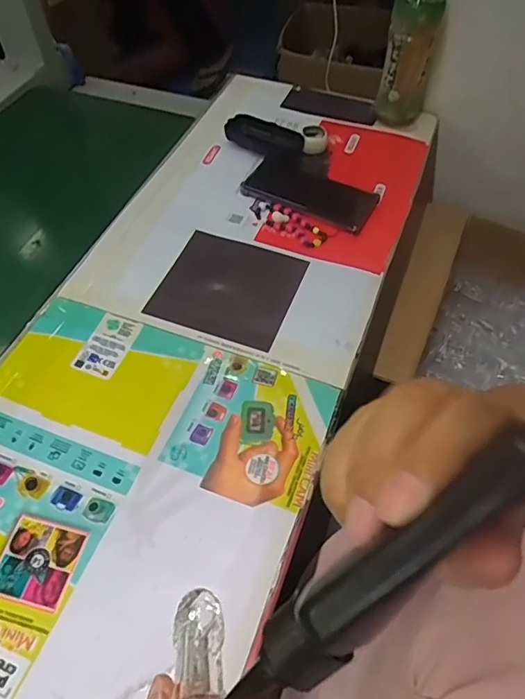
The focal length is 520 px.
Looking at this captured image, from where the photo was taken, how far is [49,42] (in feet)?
2.837

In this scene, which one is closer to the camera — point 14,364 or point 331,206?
point 14,364

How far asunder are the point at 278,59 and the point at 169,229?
1.192 metres

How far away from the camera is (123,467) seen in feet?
1.505

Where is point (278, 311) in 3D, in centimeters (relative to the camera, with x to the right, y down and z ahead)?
(1.8, -4.2, 56.2)

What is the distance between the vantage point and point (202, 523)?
0.432m

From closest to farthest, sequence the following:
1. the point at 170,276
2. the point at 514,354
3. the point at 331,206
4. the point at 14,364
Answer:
the point at 14,364 → the point at 170,276 → the point at 331,206 → the point at 514,354

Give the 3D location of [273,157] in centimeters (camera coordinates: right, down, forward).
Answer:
(1.5, -25.5, 69.0)

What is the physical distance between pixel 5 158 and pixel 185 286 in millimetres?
489

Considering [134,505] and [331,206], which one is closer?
[134,505]

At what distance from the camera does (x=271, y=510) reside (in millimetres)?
437

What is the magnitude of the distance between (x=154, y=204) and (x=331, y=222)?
0.218 m

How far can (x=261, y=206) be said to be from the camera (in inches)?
25.62

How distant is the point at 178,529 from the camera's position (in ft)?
1.411

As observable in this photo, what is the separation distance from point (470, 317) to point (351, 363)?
421mm

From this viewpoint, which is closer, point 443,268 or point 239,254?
point 239,254

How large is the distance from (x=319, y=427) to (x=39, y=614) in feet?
0.886

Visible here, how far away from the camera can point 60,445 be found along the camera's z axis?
47.0cm

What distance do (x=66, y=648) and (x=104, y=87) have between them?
887 mm

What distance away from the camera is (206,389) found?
0.506m

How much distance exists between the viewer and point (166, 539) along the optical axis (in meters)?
0.426

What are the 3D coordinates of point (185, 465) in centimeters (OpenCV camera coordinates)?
(-6.8, 10.3, 45.9)

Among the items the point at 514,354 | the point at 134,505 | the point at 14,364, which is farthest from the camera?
the point at 514,354
